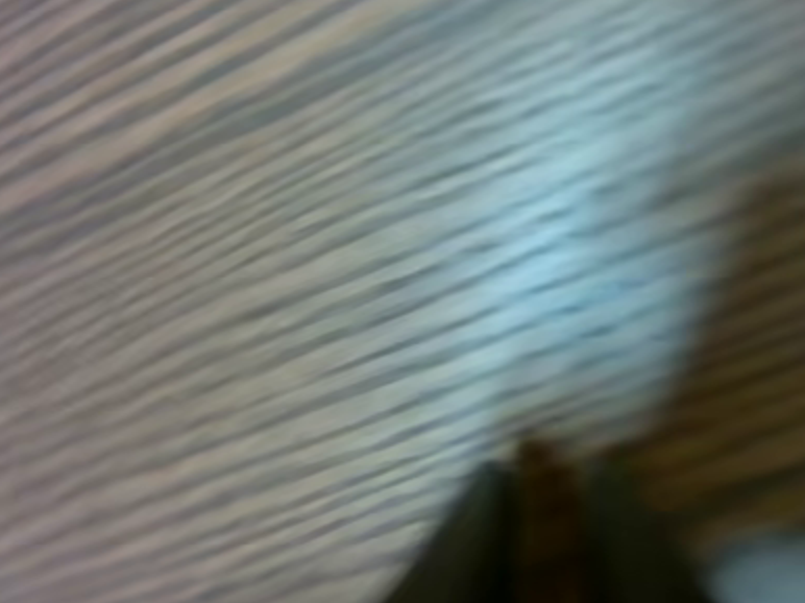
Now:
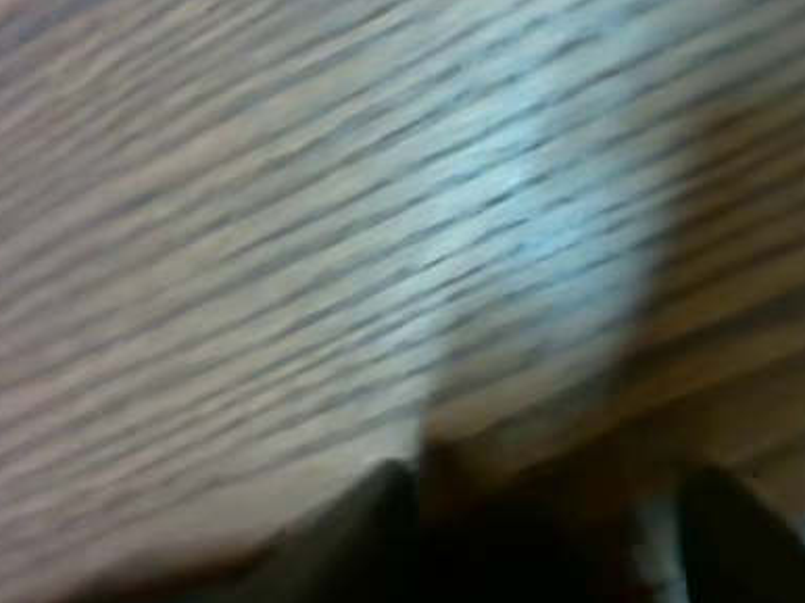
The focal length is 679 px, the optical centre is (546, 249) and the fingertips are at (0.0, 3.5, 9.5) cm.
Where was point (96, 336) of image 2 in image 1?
[212, 434]
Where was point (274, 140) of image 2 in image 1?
[390, 265]
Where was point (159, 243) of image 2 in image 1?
[277, 352]
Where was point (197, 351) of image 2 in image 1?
[304, 453]
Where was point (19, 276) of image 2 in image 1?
[145, 373]
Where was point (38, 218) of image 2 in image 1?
[168, 322]
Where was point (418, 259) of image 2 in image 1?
[517, 381]
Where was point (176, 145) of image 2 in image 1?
[301, 261]
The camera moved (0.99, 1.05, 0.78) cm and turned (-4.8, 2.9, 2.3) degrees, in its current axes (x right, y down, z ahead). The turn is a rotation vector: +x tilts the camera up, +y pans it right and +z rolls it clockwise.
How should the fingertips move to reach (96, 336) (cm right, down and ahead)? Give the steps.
In image 1: (212, 434)
Lens distortion: small
Corrected for the turn = (212, 434) rotated by (4.8, -2.9, -2.3) degrees = (182, 392)
Parallax in x = 182 - 96 = 86 px
Pixels from centre = 182 - 546 = -364 px
Depth = (focal length × move right - pixels from centre × move ahead) / parallax = (679 × 0.99 - (-364) × 0.78) / 86 = (672.21 - (-283.92)) / 86 = 956.13 / 86 = 11.1 cm
Right of the camera = (x - centre x) × depth / focal length = (96 - 546) × 11.1 / 679 = -7.4 cm
Down from the camera = (y - centre y) × depth / focal length = (336 - 249) × 11.1 / 679 = 1.4 cm
From the fingertips = (right, down, depth) - fingertips = (-7.4, 1.4, 11.1) - (0.0, 3.5, 9.5) = (-7.4, -2.1, 1.6) cm
Between the fingers? no
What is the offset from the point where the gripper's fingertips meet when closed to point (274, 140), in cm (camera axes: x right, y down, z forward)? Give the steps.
In image 1: (390, 265)
Lens distortion: small
Corrected for the turn = (390, 265) rotated by (4.8, -2.9, -2.3) degrees = (353, 215)
Parallax in x = 353 - 274 = 79 px
Pixels from centre = 353 - 546 = -193 px
Depth = (focal length × move right - pixels from centre × move ahead) / parallax = (679 × 0.99 - (-193) × 0.78) / 79 = (672.21 - (-150.54)) / 79 = 822.75 / 79 = 10.4 cm
Right of the camera = (x - centre x) × depth / focal length = (274 - 546) × 10.4 / 679 = -4.2 cm
Down from the camera = (y - centre y) × depth / focal length = (140 - 249) × 10.4 / 679 = -1.7 cm
From the fingertips = (right, down, depth) - fingertips = (-4.2, -1.7, 10.4) - (0.0, 3.5, 9.5) = (-4.2, -5.2, 0.9) cm
Between the fingers? no
